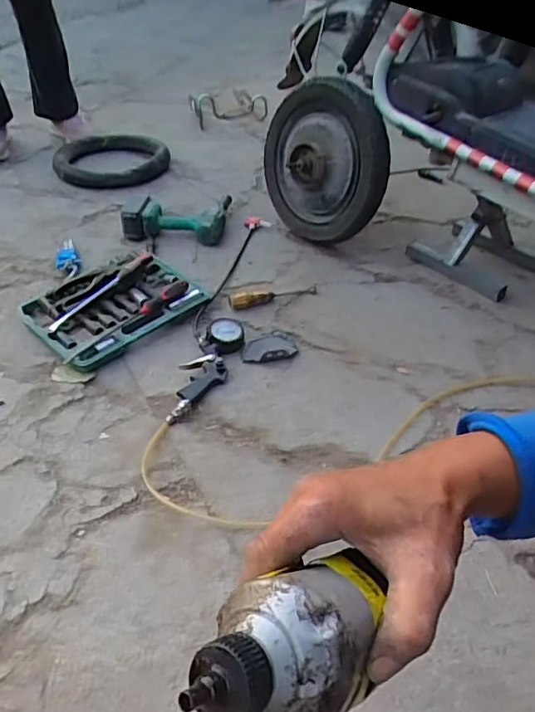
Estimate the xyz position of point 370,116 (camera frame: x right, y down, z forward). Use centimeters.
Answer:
(22.3, -51.7, 123.2)

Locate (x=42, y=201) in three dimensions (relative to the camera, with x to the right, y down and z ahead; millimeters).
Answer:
(-621, -428, 1578)

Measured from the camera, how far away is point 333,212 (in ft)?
4.316

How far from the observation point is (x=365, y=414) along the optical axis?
971 millimetres

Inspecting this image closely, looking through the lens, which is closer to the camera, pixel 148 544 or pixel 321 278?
pixel 148 544

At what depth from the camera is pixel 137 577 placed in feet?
2.453

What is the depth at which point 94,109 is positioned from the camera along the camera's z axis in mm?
2060

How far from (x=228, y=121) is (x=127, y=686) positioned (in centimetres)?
186.0

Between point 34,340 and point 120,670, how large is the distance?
2.159 ft

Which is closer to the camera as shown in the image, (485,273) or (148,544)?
(148,544)

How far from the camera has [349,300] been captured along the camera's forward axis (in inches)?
48.06

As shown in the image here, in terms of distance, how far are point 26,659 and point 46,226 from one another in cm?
103.7

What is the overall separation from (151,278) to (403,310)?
0.543 metres

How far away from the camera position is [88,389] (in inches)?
40.22

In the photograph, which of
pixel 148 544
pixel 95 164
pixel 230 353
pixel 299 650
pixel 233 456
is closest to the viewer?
pixel 299 650

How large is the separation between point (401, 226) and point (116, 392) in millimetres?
846

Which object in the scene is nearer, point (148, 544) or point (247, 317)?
point (148, 544)

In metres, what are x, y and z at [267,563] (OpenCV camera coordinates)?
(0.000, 0.104, 0.285)

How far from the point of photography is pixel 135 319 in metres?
1.124

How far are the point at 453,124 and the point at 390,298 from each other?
35.8 centimetres

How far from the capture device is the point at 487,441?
1.107 ft

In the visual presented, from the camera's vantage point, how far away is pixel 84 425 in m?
0.960

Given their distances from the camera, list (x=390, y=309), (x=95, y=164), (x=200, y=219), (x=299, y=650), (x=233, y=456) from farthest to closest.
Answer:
(x=95, y=164) > (x=200, y=219) > (x=390, y=309) > (x=233, y=456) > (x=299, y=650)
